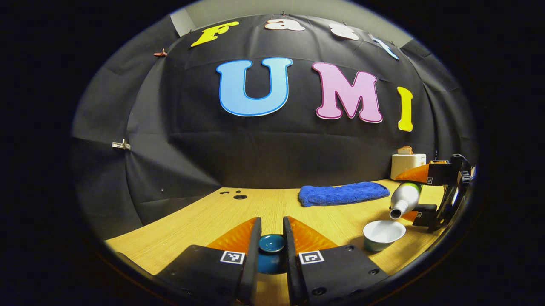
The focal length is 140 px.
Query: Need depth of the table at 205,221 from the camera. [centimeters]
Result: In this image, the depth of the table at 205,221 is roughly 27.4 cm.
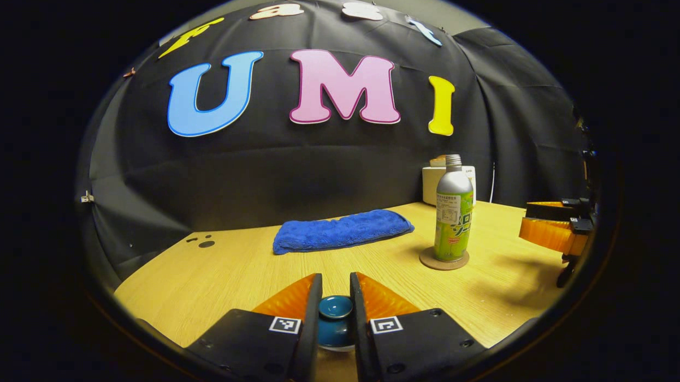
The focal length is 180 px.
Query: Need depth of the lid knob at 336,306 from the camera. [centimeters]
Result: In this image, the depth of the lid knob at 336,306 is roughly 9.6 cm.
